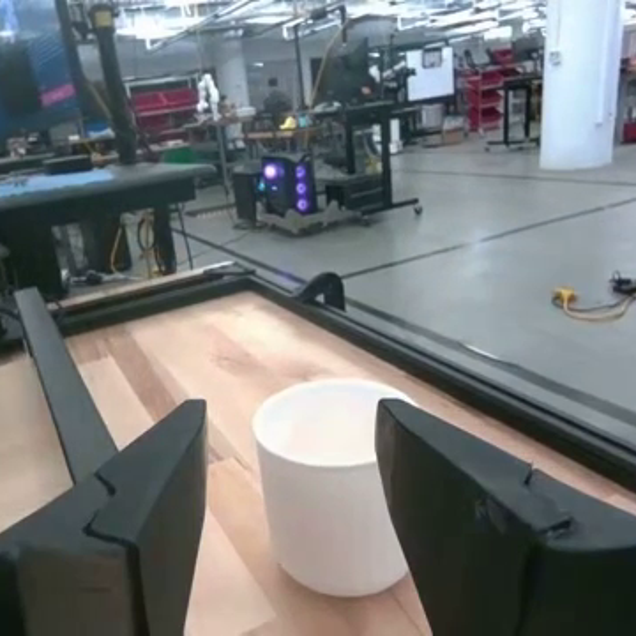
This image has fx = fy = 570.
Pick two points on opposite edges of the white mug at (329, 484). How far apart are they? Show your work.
True size ~ 11.8 cm
Edges: (328, 594), (330, 378)
Size in pixels = sqrt((330 - 328)**2 + (594 - 378)**2) = 216 px
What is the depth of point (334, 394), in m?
0.338
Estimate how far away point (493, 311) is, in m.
2.937
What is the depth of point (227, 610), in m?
0.307
